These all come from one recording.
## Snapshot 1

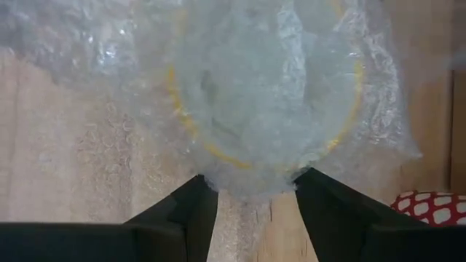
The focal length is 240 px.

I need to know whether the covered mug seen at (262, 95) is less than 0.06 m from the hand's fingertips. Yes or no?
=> Yes.
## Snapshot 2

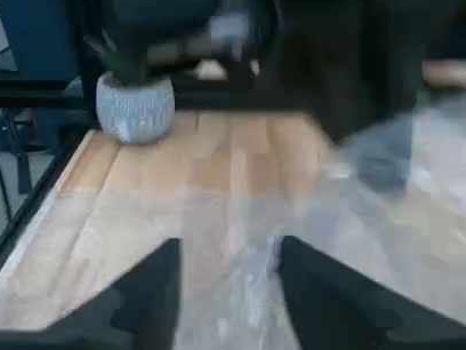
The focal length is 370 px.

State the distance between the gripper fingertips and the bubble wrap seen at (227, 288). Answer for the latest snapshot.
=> 0.194 m.
